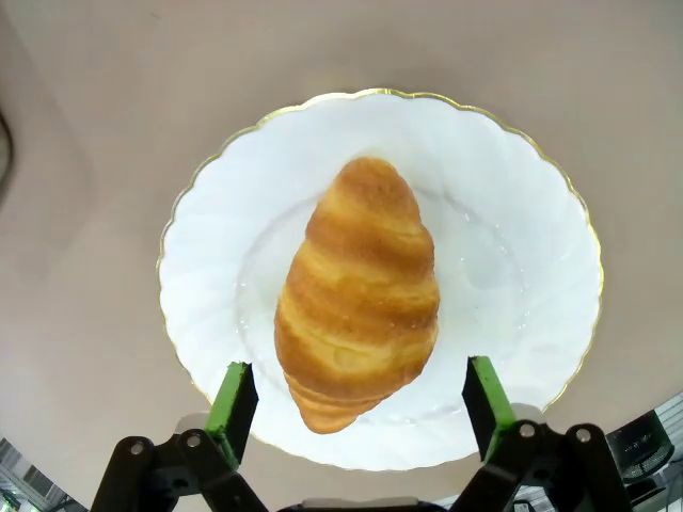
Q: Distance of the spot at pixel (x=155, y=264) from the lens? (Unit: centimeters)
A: I'd say 19.1 centimeters.
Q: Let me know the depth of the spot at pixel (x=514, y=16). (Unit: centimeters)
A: About 12.0 centimeters from the camera.
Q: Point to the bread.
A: (x=356, y=294)
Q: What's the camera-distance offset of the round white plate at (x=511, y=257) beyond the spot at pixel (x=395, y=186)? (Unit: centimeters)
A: By about 2.7 centimeters.
